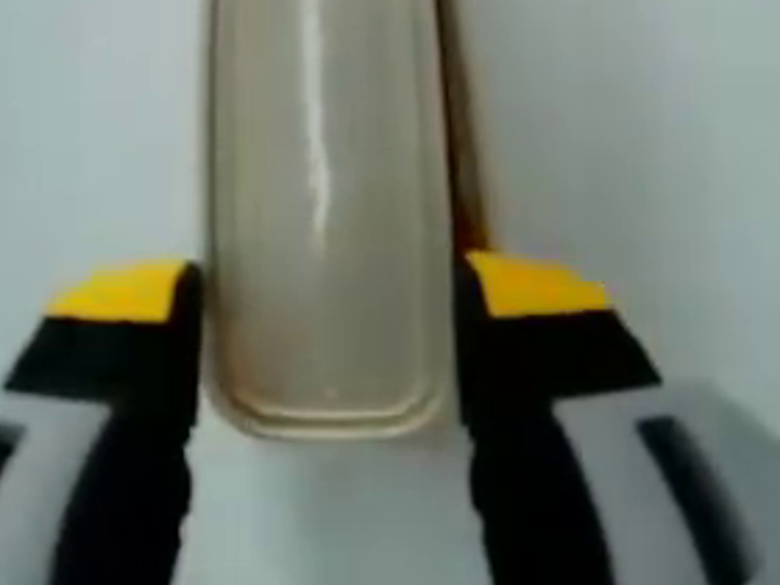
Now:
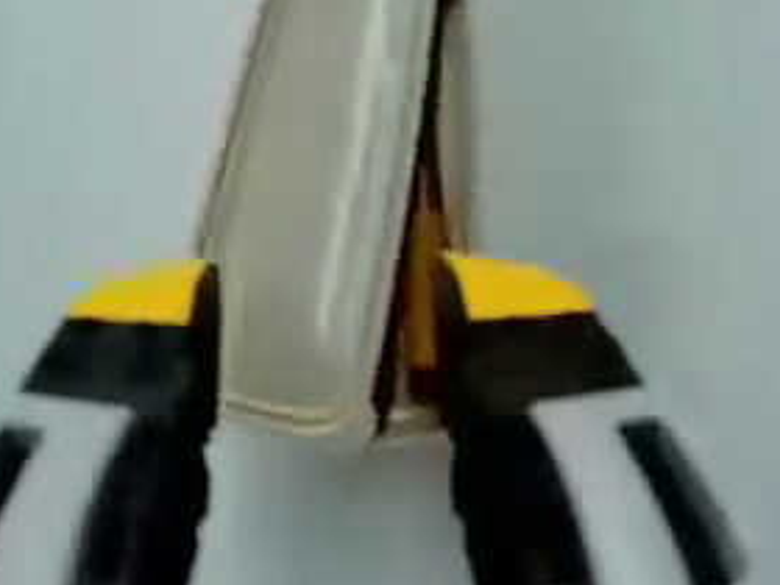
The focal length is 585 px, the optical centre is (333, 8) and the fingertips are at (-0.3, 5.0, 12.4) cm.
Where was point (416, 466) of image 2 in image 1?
[431, 454]
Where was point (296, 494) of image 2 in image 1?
[307, 485]
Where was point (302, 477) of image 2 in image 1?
[312, 469]
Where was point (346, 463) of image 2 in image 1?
[357, 455]
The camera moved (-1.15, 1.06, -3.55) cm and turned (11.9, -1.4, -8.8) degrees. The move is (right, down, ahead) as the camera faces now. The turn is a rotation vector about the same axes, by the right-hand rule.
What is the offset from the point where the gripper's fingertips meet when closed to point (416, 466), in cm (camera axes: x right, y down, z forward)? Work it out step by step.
In image 1: (431, 454)
Lens distortion: significant, but it mostly cancels in the depth
Without the rotation = (431, 454) rotated by (-11.9, 1.4, 8.8) degrees = (373, 703)
Shift in y = 703 − 466 = 237 px
Pixels from centre = 703 − 8 = 695 px
Depth = (focal length × move down − pixels from centre × move ahead) ÷ shift = (585 × 1.06 − 695 × (-3.55)) ÷ 237 = (620.1 − (-2467.25)) ÷ 237 = 3087.35 ÷ 237 = 13.0 cm
Right of the camera ≈ 2.4 cm
Down from the camera ≈ 13.3 cm
From the fingertips = (right, down, depth) − fingertips = (2.4, 13.3, 13.0) − (-0.3, 5.0, 12.4) = (2.7, 8.3, 0.6) cm
Between the fingers? no
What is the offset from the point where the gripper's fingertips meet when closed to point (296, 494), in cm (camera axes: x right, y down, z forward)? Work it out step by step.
In image 1: (307, 485)
Lens distortion: significant, but it mostly cancels in the depth
Without the rotation = (307, 485) rotated by (-11.9, 1.4, 8.8) degrees = (217, 719)
Shift in y = 719 − 494 = 225 px
Pixels from centre = 719 − 8 = 711 px
Depth = (focal length × move down − pixels from centre × move ahead) ÷ shift = (585 × 1.06 − 711 × (-3.55)) ÷ 225 = (620.1 − (-2524.05)) ÷ 225 = 3144.15 ÷ 225 = 14.0 cm
Right of the camera ≈ -1.2 cm
Down from the camera ≈ 15.7 cm
From the fingertips = (right, down, depth) − fingertips = (-1.2, 15.7, 14.0) − (-0.3, 5.0, 12.4) = (-0.9, 10.7, 1.6) cm
Between the fingers? no
